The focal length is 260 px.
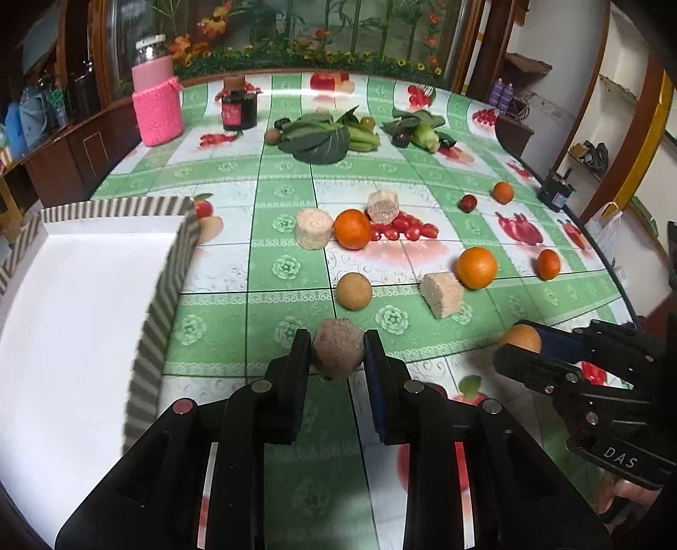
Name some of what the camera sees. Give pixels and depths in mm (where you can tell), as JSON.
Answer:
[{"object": "small dark red fruit", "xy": [466, 203], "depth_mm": 261}, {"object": "pink-sleeved jar", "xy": [156, 108], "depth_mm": 259}, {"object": "white tray", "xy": [76, 304]}, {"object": "dark jar", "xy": [239, 109], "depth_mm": 315}, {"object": "bench", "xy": [236, 177], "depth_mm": 256}, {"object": "tan round fruit", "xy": [353, 290], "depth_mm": 163}]

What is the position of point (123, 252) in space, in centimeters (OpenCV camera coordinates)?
(-18.2, -2.1, 16.9)

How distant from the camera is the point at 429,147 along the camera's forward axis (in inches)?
13.97

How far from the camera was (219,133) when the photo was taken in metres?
0.336

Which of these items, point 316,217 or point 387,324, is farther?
point 316,217

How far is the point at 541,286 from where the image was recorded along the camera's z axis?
217 mm

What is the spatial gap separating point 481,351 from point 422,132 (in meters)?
0.340

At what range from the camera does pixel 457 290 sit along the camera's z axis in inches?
6.56

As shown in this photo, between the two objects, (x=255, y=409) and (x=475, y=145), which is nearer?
(x=255, y=409)

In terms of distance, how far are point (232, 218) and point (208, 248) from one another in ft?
0.125

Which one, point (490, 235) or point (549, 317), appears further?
point (490, 235)

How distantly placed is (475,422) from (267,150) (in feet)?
1.124

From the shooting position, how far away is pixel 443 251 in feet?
0.728

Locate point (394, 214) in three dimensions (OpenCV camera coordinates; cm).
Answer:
(5.3, -5.5, 22.4)

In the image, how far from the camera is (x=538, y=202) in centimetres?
34.7

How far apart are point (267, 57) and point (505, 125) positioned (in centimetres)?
133.6

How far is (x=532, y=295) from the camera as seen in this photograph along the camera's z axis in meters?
0.207

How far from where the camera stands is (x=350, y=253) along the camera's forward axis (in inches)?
8.12
